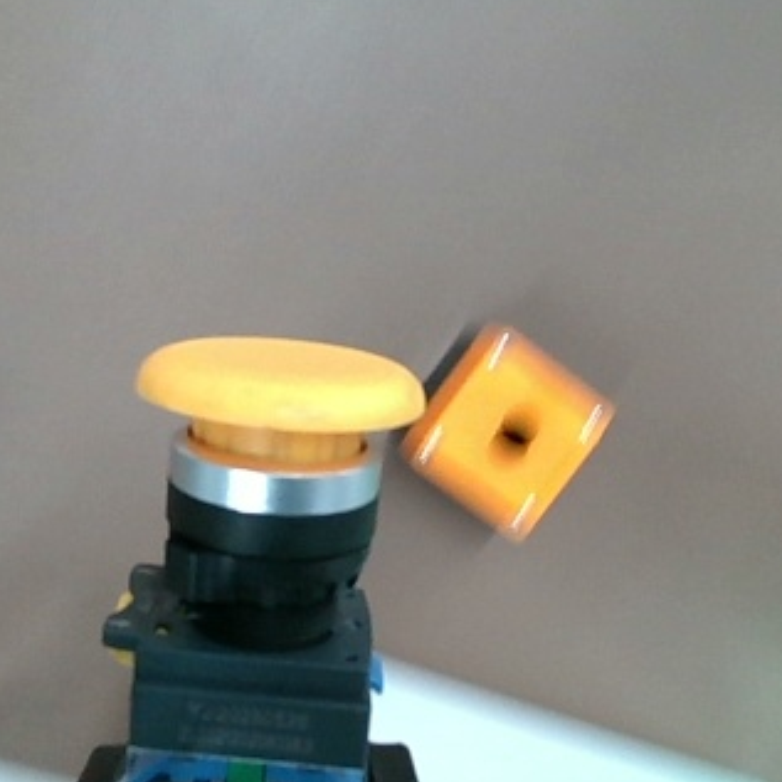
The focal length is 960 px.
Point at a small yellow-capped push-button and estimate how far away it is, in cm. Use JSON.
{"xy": [270, 400], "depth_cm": 12.4}
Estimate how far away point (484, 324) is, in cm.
54.5
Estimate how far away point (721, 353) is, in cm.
56.7
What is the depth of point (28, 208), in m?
0.50
